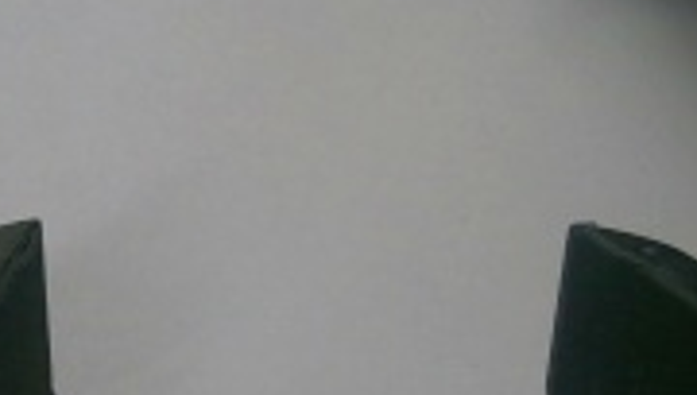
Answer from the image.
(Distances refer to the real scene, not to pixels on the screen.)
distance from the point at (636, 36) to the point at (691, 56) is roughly 26 millimetres
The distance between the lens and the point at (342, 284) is 206 millimetres.
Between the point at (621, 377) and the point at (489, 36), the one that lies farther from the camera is the point at (489, 36).
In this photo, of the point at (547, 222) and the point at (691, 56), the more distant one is the point at (691, 56).
